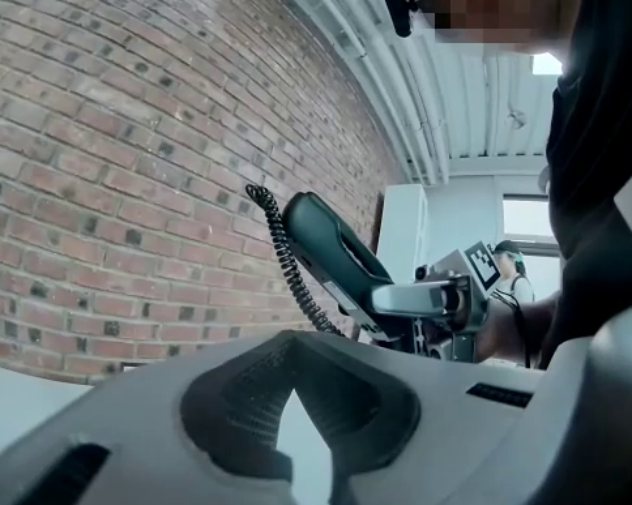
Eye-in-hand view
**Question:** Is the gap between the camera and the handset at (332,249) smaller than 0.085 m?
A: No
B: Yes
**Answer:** A

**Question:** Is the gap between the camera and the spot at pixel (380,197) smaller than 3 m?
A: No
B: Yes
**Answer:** B

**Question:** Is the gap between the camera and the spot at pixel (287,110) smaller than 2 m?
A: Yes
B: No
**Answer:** A

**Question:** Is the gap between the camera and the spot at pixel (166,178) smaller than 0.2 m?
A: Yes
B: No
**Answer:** B

